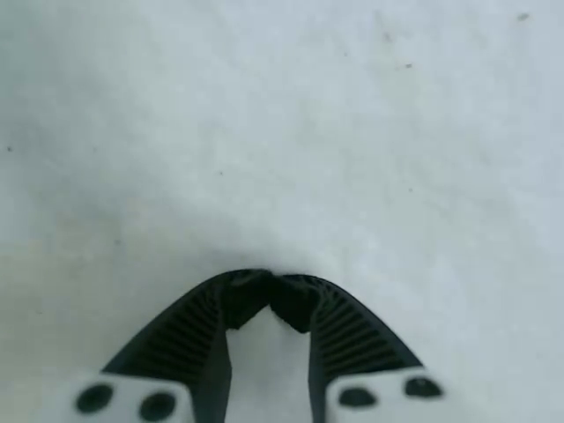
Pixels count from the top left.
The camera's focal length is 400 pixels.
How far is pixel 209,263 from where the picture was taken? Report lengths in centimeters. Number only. 13.2
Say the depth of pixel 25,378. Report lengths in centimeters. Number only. 12.9
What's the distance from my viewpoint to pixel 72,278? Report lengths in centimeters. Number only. 12.6
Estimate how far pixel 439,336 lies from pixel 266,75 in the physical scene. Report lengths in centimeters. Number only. 11.4
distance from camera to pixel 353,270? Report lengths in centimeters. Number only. 14.1
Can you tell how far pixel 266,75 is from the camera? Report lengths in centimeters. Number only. 12.6
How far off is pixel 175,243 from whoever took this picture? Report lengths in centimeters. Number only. 13.0
